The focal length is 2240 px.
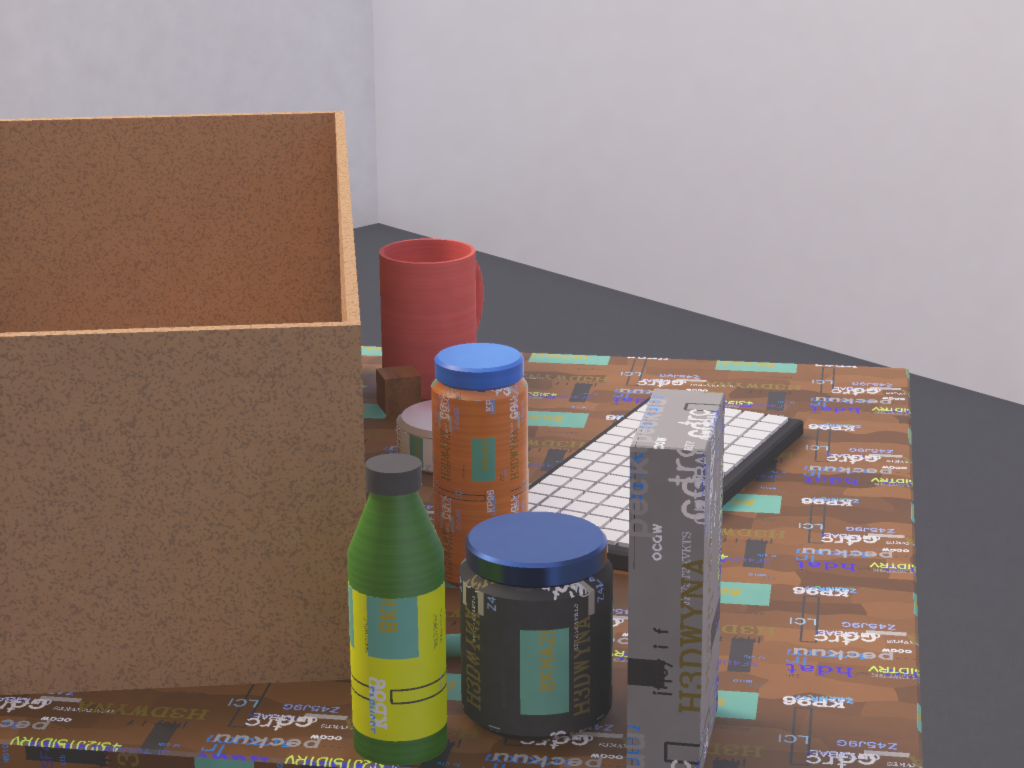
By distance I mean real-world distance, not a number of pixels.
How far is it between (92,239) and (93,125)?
95 mm

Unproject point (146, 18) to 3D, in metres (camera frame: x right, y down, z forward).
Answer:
(-0.871, -0.871, 5.343)

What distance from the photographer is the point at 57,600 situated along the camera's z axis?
130.1 cm

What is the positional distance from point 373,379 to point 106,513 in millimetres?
598

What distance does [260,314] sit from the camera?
187.2 centimetres

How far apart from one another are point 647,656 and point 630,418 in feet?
1.785

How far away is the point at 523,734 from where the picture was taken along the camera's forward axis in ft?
4.100

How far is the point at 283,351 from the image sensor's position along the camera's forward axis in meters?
1.265

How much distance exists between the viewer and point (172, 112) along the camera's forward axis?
214.77 inches

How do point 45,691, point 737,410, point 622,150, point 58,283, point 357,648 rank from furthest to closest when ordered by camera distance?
point 622,150 > point 58,283 > point 737,410 > point 45,691 > point 357,648

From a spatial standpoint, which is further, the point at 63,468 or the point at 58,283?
the point at 58,283

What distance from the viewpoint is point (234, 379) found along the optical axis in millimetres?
1268

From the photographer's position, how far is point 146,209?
183.5 cm

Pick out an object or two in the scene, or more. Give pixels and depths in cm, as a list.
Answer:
- box (674, 578): 117.1 cm
- bottle (397, 620): 120.3 cm

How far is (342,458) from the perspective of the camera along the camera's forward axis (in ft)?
4.226

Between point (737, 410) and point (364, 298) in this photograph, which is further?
point (364, 298)

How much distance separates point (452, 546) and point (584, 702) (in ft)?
0.724

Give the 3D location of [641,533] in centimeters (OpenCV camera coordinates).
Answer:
(6.7, 7.8, 116.7)
